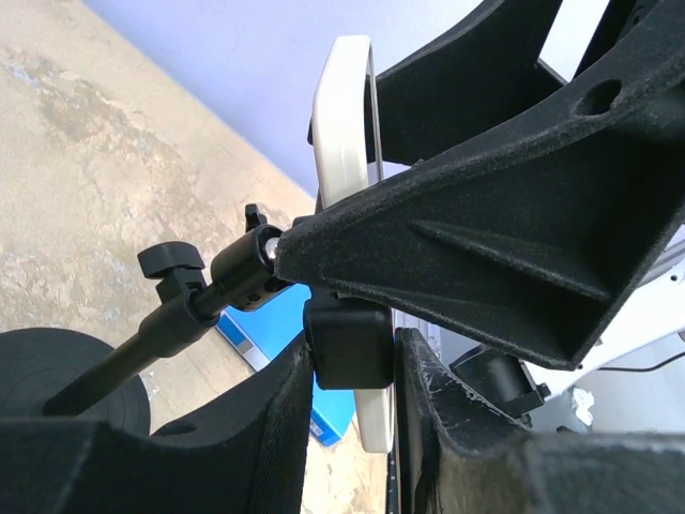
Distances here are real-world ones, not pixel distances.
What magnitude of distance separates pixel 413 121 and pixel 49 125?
348 millimetres

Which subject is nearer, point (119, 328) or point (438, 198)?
point (438, 198)

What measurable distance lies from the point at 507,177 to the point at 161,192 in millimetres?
402

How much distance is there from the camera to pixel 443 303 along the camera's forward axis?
0.112 metres

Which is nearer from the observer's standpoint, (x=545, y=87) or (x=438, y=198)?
(x=438, y=198)

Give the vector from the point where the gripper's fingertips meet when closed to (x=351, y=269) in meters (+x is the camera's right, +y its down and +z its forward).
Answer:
(-0.004, -0.023, -0.036)

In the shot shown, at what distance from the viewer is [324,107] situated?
10.5cm

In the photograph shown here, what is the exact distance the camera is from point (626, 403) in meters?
2.480

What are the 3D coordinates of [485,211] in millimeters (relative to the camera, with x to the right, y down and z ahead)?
(31, -10, 99)

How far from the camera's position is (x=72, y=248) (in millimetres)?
348

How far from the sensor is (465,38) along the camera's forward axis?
15.6 centimetres

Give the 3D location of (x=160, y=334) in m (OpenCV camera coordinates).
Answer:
(-0.077, 0.033, 0.203)

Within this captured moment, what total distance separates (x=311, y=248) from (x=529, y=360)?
6.1 centimetres

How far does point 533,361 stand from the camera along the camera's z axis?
0.369ft

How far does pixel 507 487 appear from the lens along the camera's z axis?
30 mm

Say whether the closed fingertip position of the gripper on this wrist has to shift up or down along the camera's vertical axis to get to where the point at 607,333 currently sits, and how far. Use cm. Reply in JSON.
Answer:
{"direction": "down", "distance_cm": 4.3}

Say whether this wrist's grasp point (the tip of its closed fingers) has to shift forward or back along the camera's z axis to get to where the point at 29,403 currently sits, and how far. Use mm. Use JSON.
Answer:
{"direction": "forward", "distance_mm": 120}

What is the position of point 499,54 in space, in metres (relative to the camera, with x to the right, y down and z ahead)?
(0.056, -0.072, 0.159)

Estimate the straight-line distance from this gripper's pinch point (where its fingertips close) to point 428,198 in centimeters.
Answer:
6.4

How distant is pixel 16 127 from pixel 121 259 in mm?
126

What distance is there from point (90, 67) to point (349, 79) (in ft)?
1.470

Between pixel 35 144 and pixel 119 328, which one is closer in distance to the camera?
pixel 119 328

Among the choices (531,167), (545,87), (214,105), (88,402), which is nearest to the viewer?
(531,167)

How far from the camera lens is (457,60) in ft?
0.526

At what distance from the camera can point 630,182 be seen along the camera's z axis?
91mm

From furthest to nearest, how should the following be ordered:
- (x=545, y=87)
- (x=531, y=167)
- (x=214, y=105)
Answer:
(x=214, y=105)
(x=545, y=87)
(x=531, y=167)

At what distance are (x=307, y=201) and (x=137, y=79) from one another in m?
0.233
